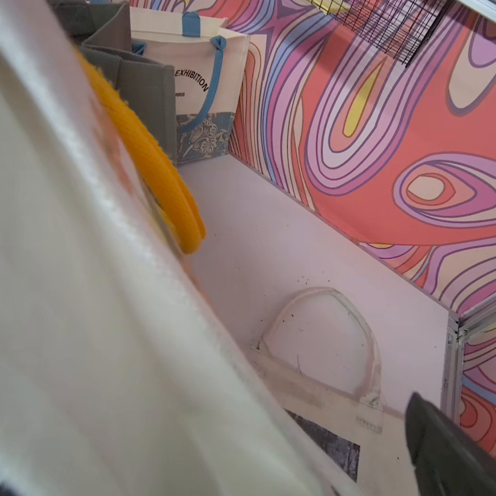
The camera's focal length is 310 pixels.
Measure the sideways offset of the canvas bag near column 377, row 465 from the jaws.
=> Probably 6.0 inches to the right.
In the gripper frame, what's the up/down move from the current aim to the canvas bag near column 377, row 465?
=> The canvas bag near column 377, row 465 is 14.3 inches down.
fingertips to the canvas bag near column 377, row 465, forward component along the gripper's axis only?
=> Roughly 7.7 inches ahead of the tips.
